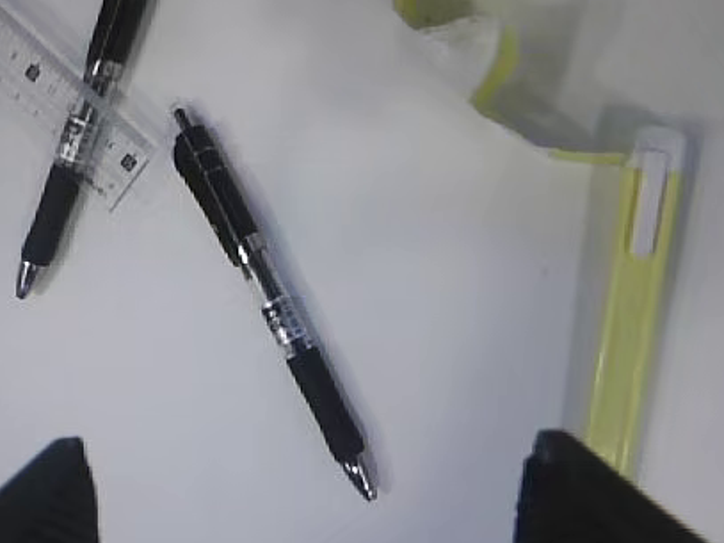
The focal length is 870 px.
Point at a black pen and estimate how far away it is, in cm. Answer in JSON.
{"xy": [201, 162], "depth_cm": 29.8}
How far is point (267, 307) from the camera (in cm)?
29.4
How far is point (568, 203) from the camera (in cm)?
26.8
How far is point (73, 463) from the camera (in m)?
0.108
